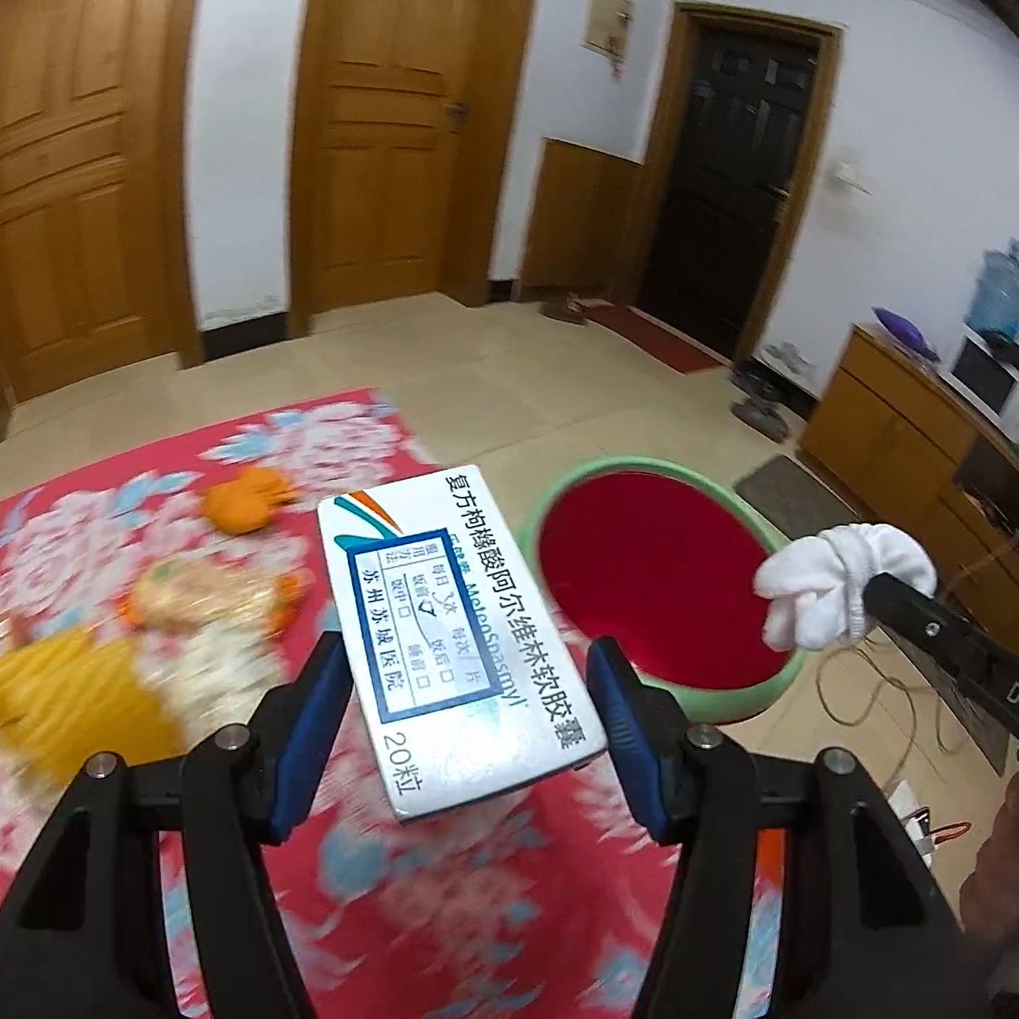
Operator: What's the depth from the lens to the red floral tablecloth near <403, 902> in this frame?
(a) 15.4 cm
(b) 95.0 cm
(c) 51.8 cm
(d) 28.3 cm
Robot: (a) 15.4 cm
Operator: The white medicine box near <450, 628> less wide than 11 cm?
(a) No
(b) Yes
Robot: (b) Yes
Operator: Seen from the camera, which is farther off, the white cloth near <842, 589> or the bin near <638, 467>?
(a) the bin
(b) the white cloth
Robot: (a) the bin
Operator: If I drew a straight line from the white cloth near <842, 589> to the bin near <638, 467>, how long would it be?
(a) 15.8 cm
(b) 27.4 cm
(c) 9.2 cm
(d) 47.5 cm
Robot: (b) 27.4 cm
